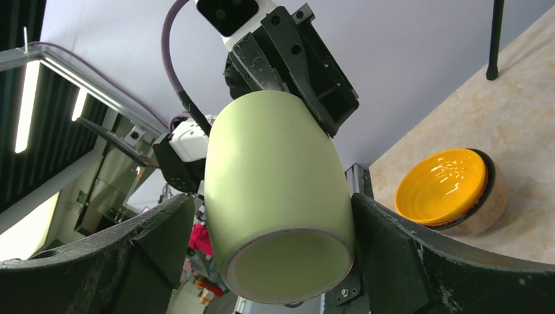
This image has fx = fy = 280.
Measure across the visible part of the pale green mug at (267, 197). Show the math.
Physical size ≈ 6.6 cm
Endpoints: (206, 205), (348, 188)
Size in the image = sqrt((348 - 206)^2 + (205 - 188)^2) = 143 px
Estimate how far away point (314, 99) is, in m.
0.186
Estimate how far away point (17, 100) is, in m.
2.549
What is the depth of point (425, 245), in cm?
7.9
